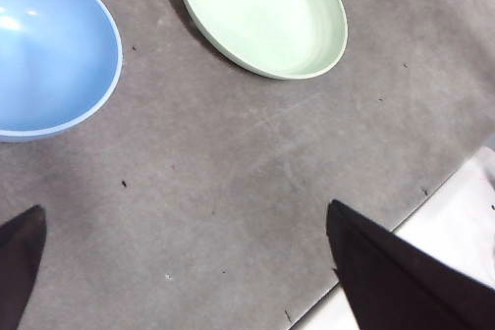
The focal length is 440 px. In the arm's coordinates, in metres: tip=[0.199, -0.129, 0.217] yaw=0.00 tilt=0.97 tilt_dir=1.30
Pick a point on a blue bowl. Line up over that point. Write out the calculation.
Blue bowl: at (7, 44)
Spot straight below the gripper: (76, 315)
Offset right in the image ≈ -0.077 m
Offset up in the image ≈ 0.174 m
Image right, in the arm's axes = (cos(yaw), sin(yaw)) = (cos(0.00), sin(0.00)) = (1.000, 0.000)
Image up, in the arm's axes = (-sin(yaw), cos(yaw)) = (0.000, 1.000)
Move = offset right * image right + offset up * image up = -0.077 * (1.000, 0.000) + 0.174 * (0.000, 1.000) = (-0.077, 0.174) m
New position = tip + move = (0.199, -0.129) + (-0.077, 0.174) = (0.122, 0.045) m
Length of the move = sqrt((-0.077)^2 + 0.174^2) = 0.190 m
Lined up before the move (within 0.02 m)? 0.190 >= 0.02, so no
